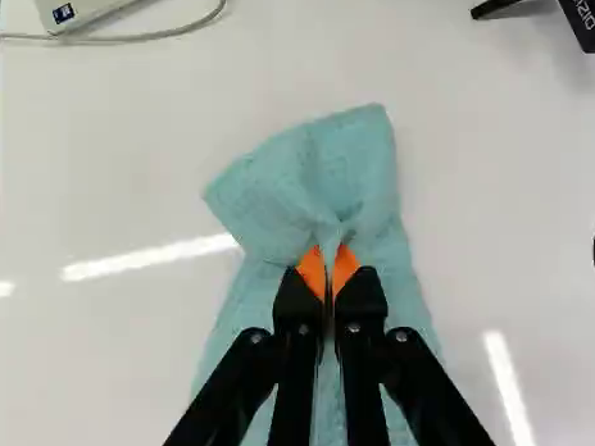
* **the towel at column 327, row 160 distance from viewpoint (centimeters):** 20.8
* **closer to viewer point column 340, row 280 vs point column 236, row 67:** point column 340, row 280
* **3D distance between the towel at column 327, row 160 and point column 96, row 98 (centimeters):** 21.5
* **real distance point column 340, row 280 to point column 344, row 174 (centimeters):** 8.3
